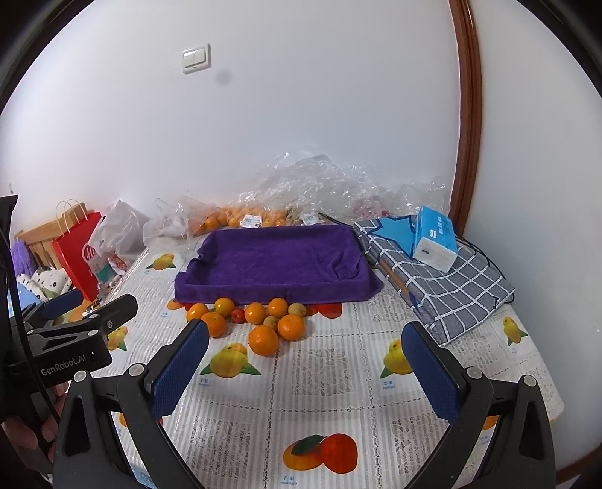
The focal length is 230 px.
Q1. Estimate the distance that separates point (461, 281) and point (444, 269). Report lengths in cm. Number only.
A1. 4.6

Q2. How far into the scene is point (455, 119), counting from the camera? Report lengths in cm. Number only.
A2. 51.2

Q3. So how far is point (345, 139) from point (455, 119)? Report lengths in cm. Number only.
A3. 37.3

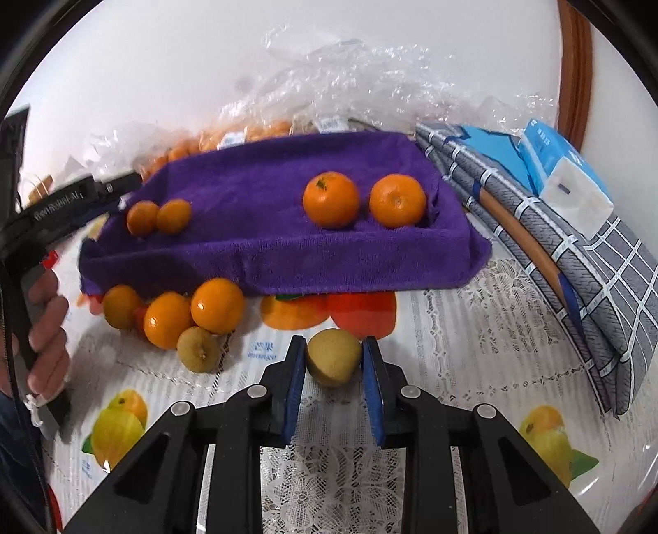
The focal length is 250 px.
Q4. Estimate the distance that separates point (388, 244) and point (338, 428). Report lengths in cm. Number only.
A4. 9.7

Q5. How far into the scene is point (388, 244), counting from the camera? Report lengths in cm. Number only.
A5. 13.3

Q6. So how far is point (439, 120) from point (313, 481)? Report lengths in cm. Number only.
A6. 42.1

